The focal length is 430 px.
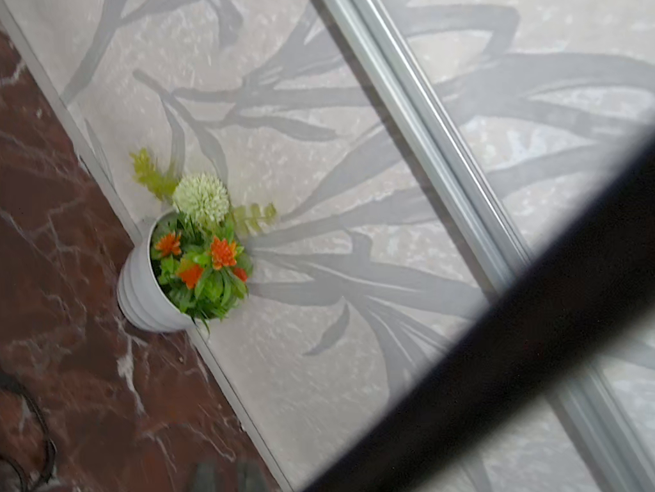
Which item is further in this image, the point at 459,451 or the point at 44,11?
the point at 44,11

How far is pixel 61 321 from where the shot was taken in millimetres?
431

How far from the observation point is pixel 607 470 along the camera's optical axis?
0.408 meters

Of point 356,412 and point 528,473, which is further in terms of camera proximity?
point 356,412

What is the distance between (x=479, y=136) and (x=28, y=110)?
51.7 centimetres

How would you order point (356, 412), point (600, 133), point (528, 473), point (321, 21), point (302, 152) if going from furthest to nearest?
point (356, 412) → point (528, 473) → point (302, 152) → point (321, 21) → point (600, 133)

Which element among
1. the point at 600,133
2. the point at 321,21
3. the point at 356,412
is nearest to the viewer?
the point at 600,133

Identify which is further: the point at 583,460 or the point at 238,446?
the point at 238,446

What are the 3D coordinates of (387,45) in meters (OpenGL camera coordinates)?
(0.041, 0.143, -0.346)

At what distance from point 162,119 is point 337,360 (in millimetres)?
345

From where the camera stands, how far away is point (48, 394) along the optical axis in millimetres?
394

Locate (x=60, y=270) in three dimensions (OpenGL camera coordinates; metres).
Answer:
(-0.312, -0.027, -0.448)

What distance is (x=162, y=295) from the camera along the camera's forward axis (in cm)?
41.8

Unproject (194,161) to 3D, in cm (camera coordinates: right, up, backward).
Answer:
(-16.5, 9.6, -50.4)

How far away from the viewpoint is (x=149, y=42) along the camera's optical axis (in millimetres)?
466

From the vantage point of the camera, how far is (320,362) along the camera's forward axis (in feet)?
1.776

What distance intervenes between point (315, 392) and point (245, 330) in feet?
0.372

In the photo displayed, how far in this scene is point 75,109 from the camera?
0.533 meters

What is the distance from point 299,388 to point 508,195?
328mm

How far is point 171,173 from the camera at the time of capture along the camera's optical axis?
1.667 feet

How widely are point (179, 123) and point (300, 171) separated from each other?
0.540 ft

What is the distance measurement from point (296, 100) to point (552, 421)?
0.364m

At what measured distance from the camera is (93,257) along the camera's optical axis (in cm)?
48.7
